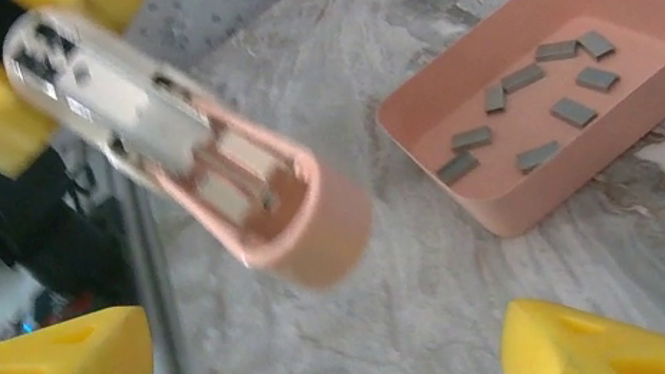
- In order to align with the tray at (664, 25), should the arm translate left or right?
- right
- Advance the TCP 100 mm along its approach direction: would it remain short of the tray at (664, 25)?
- yes
